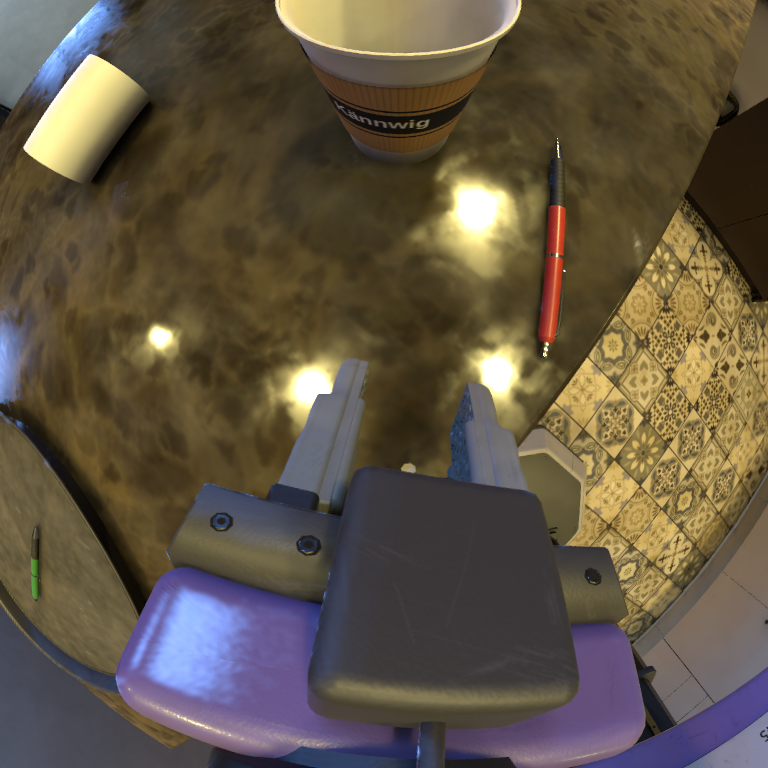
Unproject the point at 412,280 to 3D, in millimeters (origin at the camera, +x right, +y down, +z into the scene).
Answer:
(16, -57, 200)

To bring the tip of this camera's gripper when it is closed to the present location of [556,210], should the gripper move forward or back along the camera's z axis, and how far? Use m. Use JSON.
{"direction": "forward", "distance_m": 0.024}

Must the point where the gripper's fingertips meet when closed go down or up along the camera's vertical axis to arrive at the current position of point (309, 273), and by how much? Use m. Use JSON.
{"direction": "up", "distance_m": 0.069}

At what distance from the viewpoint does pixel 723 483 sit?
1.18 metres

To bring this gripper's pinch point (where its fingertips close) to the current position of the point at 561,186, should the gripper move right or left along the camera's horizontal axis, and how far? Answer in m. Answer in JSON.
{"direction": "right", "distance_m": 0.092}

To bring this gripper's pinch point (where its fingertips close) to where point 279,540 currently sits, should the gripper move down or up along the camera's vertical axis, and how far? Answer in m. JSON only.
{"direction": "down", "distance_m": 0.023}

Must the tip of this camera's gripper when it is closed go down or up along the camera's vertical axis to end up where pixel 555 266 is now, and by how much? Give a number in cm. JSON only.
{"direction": "up", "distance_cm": 7.2}

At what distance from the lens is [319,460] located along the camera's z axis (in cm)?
9.7

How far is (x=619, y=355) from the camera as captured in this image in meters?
1.14

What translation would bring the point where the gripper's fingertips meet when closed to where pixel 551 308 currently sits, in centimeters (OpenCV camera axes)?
(8.1, -4.8, 3.1)

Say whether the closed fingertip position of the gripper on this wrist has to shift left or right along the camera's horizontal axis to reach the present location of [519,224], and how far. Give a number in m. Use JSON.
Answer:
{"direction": "right", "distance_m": 0.067}

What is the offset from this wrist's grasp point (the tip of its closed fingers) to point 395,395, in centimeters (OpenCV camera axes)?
(-0.5, 0.0, 5.0)

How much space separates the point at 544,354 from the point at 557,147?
0.428ft

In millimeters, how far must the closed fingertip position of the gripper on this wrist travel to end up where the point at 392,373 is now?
50

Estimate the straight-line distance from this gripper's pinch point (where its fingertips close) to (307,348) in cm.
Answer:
7.8

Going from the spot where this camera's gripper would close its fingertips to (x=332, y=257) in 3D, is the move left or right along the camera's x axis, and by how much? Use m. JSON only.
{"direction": "left", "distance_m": 0.041}

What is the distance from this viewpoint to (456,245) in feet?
0.64

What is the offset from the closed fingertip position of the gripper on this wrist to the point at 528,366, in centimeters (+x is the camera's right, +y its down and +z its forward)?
(7.1, -1.6, 4.5)
